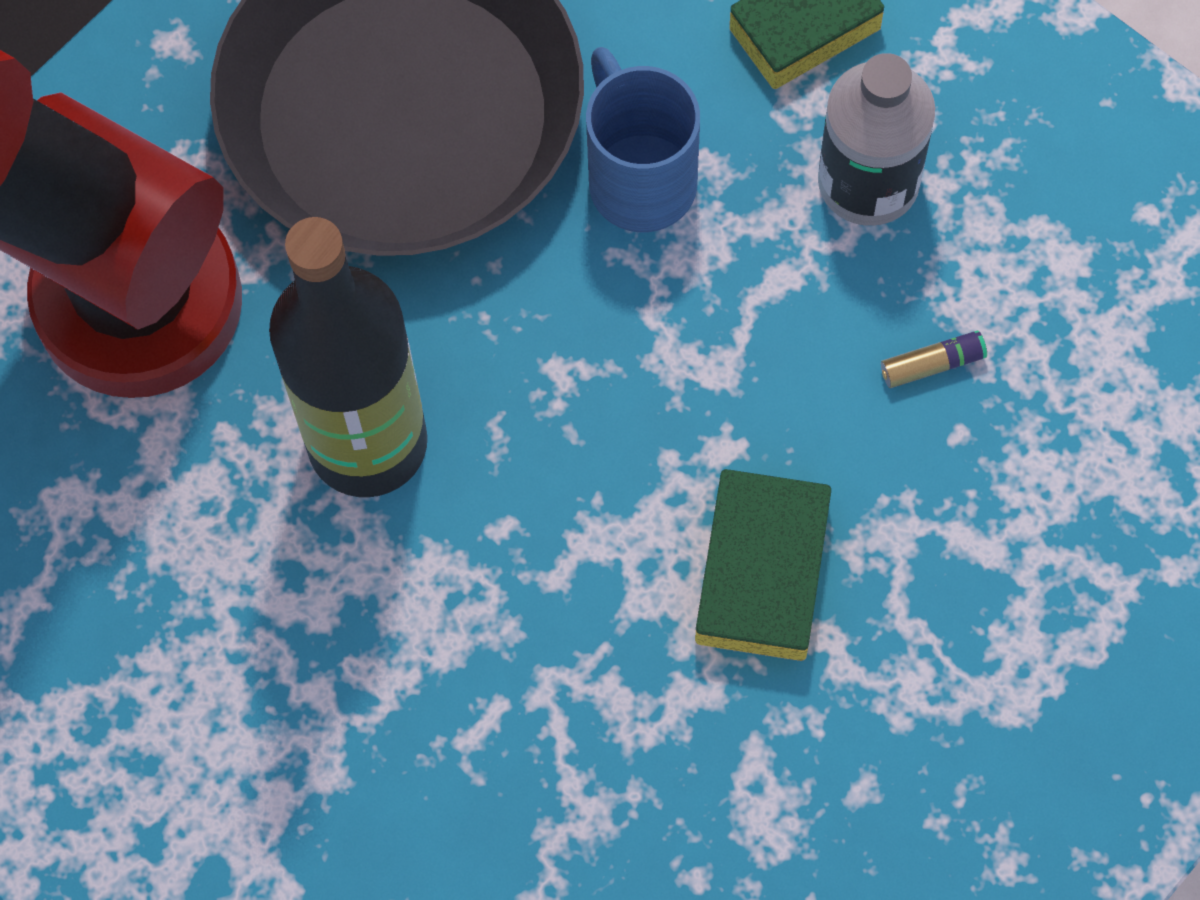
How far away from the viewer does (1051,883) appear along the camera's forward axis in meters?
1.65

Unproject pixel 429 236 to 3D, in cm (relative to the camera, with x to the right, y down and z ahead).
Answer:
(-11.0, -13.7, 179.0)

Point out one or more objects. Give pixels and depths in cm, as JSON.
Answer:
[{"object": "sponge", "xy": [800, 32], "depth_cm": 180.7}]

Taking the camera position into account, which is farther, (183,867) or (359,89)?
(359,89)

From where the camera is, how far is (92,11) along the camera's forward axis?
7.312 ft

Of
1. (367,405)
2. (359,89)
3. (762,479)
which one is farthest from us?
(359,89)

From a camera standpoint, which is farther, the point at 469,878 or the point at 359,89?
the point at 359,89

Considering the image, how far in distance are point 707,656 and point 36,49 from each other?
2.760 feet

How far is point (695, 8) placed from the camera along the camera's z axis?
1.85 metres

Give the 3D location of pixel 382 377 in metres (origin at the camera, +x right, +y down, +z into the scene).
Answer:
(-0.123, -0.041, 1.570)

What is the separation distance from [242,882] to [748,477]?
1.279ft

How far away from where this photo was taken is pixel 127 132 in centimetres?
163.8

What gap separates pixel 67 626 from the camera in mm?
1708

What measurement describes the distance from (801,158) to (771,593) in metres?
0.31

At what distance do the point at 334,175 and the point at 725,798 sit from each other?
0.48 m

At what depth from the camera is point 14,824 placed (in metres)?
1.67

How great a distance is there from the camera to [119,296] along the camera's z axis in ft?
5.27

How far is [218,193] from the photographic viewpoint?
1.65 meters
